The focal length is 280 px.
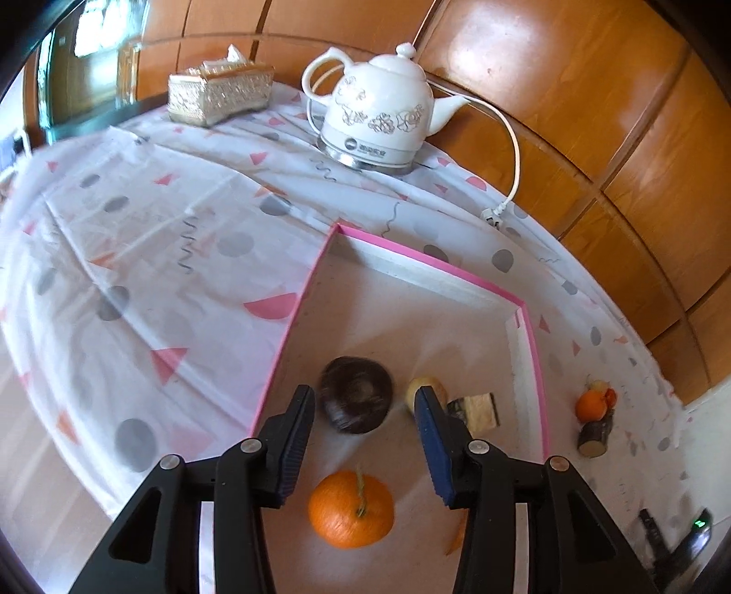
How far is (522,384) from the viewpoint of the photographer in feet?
0.657

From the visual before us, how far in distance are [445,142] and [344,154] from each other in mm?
200

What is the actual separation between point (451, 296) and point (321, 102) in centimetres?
32.5

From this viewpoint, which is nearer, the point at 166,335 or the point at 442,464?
the point at 442,464

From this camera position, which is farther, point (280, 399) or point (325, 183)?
point (325, 183)

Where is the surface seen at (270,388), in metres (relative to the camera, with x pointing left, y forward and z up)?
(0.046, 0.130, -0.034)

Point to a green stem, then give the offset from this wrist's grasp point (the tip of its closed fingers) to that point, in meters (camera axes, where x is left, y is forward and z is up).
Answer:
[362, 495], offset (0.000, -0.026, -0.041)

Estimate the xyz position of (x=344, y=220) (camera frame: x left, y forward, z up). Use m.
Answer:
(0.018, 0.264, 0.097)

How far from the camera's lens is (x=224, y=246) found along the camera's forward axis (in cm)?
20.1

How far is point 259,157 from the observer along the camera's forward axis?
0.288 m

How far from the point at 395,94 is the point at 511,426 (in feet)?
1.237

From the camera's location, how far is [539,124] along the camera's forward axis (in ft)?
0.987

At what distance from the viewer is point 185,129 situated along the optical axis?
292 millimetres

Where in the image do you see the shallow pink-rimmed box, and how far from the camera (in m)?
(528,339), 0.212 m

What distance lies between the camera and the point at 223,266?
191mm

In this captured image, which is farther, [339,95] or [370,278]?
[339,95]

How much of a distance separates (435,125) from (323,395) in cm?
37.8

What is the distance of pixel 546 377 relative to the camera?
239 mm

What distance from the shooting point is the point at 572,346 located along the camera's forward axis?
29.5 centimetres
